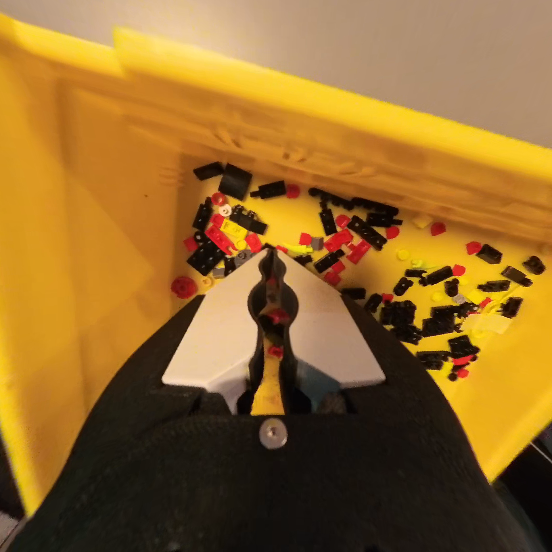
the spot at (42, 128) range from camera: 6.2 centimetres
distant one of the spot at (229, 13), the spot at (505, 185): the spot at (229, 13)
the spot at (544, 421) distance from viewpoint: 16.3 centimetres
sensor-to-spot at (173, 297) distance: 16.7 centimetres
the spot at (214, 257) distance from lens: 15.7 centimetres
